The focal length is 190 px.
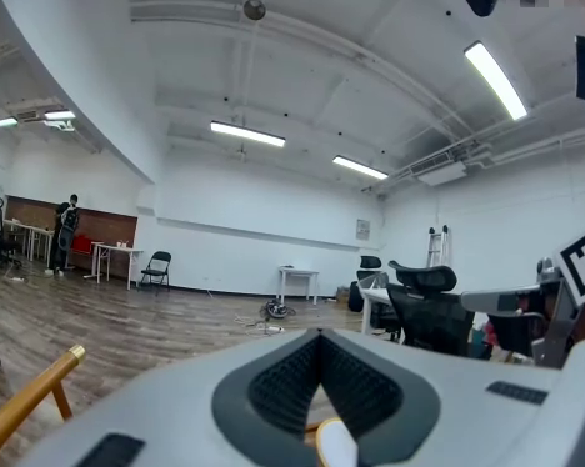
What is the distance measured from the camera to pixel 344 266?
4.77 meters

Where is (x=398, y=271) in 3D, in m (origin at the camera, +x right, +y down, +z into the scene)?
(0.520, 0.191, 0.833)

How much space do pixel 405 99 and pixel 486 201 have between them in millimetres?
2396

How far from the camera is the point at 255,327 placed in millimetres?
2429

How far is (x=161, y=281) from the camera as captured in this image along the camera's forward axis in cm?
331.8

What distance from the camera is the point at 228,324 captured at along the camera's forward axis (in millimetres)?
2423

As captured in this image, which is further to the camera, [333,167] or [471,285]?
[333,167]

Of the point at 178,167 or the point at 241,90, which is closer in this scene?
the point at 241,90

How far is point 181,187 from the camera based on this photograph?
12.582 ft

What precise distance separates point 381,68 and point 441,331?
2.98 meters

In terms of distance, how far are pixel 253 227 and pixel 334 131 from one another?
8.560 ft

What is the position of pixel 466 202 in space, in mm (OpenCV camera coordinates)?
(3376, -635, 2749)

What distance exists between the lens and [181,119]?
316.0 centimetres

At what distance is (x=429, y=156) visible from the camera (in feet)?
8.61

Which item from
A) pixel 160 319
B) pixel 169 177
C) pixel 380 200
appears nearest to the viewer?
pixel 160 319

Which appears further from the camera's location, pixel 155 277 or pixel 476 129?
pixel 155 277

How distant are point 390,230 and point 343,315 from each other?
2792mm

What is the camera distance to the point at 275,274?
170.03 inches

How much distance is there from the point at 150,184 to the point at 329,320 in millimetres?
4366

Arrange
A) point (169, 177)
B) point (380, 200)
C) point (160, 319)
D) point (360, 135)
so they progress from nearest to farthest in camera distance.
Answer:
point (160, 319) → point (360, 135) → point (169, 177) → point (380, 200)

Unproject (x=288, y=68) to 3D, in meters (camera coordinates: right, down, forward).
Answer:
(-0.137, -2.295, 2.160)

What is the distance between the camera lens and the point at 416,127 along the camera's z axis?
264.5cm

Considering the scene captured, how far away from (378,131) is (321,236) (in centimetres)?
267.7
